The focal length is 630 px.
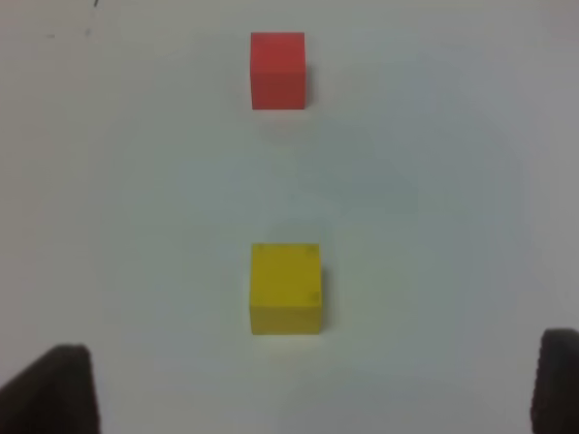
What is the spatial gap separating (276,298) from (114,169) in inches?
6.60

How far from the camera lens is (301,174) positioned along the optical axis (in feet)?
1.44

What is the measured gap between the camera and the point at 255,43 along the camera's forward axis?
44.9 cm

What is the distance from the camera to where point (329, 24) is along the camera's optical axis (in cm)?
53.3

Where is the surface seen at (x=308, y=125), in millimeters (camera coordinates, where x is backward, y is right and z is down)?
(-466, 14, -68)

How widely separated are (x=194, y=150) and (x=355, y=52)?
16.2 centimetres

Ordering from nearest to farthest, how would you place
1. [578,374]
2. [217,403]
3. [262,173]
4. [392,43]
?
[578,374]
[217,403]
[262,173]
[392,43]

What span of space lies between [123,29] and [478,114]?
0.29m

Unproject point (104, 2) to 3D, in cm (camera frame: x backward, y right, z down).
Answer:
(-54.3, -15.9, -18.4)

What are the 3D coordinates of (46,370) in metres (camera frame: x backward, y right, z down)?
(-0.105, -0.040, 0.025)

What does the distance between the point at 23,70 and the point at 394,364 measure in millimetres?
358

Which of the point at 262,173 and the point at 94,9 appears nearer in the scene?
the point at 262,173

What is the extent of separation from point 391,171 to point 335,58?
0.398 feet

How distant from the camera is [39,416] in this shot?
0.10m

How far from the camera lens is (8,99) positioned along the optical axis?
1.557ft

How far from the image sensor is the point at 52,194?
0.42 metres

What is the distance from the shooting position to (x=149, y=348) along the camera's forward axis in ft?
1.20

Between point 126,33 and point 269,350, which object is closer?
point 269,350

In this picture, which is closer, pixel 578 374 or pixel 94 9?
pixel 578 374

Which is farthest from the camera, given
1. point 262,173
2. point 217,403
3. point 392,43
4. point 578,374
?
point 392,43

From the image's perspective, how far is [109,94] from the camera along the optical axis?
18.91 inches

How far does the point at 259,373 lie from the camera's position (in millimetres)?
357

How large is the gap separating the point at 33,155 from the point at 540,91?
1.250ft
